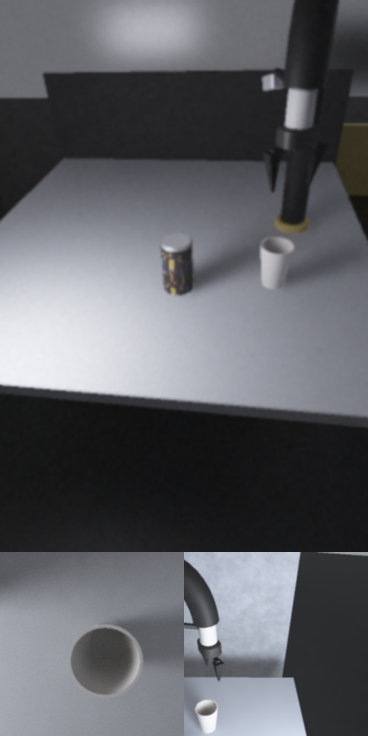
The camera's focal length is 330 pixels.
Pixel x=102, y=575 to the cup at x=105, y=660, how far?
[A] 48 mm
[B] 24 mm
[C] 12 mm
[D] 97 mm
D
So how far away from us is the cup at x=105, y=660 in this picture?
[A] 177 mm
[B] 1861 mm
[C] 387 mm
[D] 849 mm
C
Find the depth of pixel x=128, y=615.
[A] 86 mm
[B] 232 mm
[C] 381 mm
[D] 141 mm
C
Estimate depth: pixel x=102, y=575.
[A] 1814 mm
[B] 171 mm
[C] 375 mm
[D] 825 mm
C
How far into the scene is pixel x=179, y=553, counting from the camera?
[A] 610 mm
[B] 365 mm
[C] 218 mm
B
